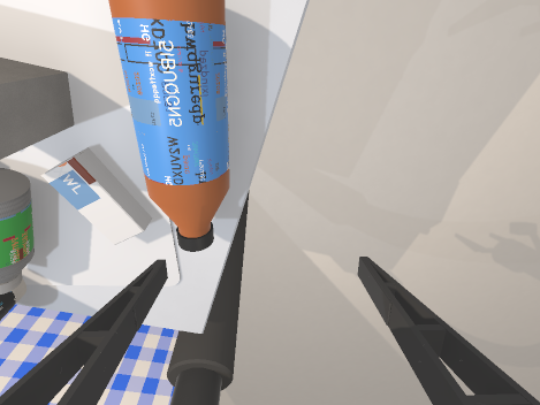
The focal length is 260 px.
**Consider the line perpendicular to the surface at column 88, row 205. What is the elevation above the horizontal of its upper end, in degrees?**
about 90 deg

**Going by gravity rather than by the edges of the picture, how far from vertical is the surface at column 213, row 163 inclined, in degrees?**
about 41 deg

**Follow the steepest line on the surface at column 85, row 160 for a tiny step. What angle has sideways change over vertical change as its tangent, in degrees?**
about 1 deg

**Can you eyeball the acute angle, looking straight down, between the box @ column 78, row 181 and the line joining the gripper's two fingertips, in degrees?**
about 63 deg

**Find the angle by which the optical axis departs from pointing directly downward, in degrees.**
about 33 deg

